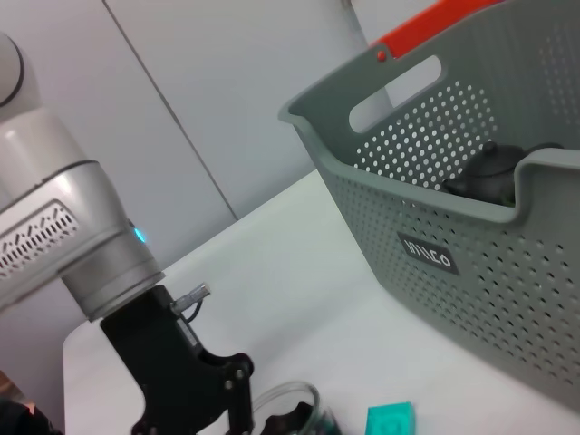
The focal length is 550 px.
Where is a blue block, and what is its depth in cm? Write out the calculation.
Pixel: (390, 419)
Endpoints: (367, 418), (414, 418)
Apparent span = 414 - 367 = 47 px
True span ~ 3.3 cm
Distance = focal length * true span / apparent span = 550 * 3.3 / 47 = 38.6 cm
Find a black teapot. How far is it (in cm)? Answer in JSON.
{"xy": [486, 178], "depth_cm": 50.6}
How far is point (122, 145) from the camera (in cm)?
77.8
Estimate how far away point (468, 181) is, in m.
0.520
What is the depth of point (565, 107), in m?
0.534
